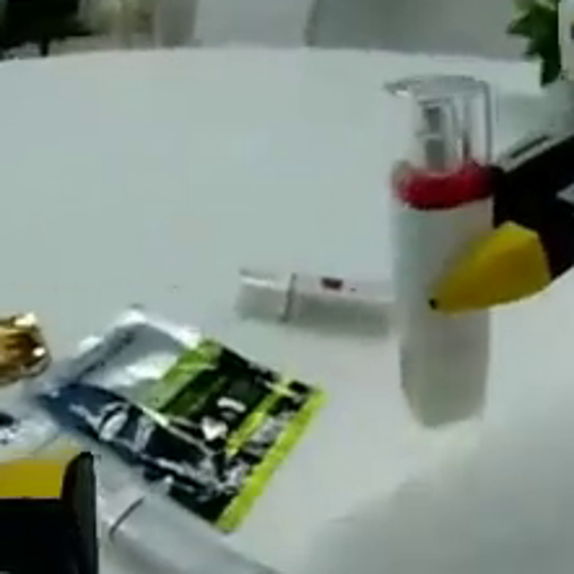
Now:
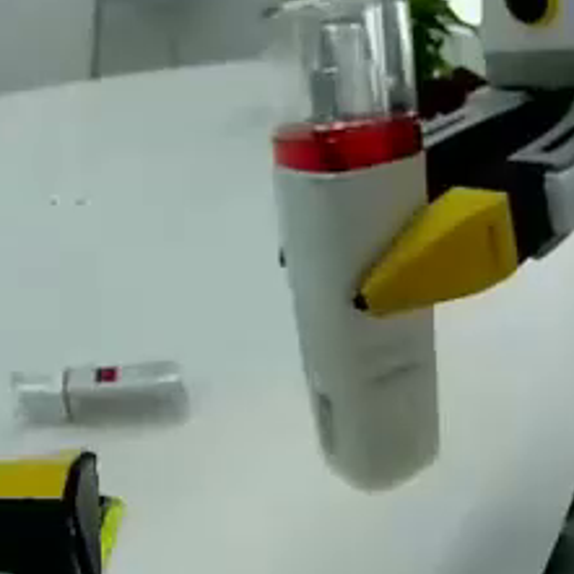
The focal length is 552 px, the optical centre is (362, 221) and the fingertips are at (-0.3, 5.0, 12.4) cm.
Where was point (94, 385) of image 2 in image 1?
[320, 291]
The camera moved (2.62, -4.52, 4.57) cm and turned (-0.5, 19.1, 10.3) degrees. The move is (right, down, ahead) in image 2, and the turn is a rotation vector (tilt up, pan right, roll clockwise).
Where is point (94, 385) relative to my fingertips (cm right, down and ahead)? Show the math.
In image 1: (320, 291)
Lens distortion: too large to triangulate
Depth by eye ≈ 31.7 cm
Right of the camera ≈ -17.4 cm
Down from the camera ≈ 10.7 cm
From the fingertips = (right, down, depth) - fingertips = (-17.4, 10.7, 31.7) - (-0.3, 5.0, 12.4) = (-17.1, 5.7, 19.3) cm
Is that point where the fingertips would close? no
